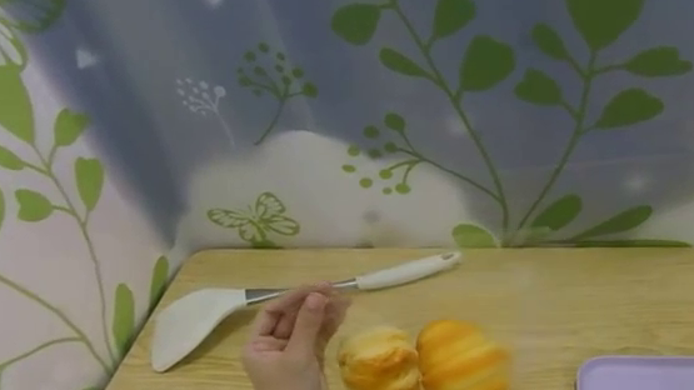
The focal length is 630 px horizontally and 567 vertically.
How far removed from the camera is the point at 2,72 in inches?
24.65

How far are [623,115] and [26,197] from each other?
1.794 feet

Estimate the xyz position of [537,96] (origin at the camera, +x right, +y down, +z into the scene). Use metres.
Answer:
(0.178, -0.103, 0.576)

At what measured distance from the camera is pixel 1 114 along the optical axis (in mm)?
616

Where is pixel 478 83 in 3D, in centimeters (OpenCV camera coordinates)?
(12.3, -11.6, 58.2)

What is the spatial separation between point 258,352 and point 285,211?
32.8 cm

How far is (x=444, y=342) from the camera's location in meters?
0.475

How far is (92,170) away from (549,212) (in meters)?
0.485

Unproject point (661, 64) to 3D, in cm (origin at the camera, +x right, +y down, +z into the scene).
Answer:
(27.0, -12.7, 51.4)

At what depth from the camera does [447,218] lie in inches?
28.72

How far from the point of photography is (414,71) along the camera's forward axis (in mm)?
599

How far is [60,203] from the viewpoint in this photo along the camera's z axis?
656mm

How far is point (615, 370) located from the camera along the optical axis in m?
0.552

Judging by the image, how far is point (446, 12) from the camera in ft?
1.769

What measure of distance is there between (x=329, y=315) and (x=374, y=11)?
301 millimetres

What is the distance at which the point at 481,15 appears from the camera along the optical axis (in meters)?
0.531
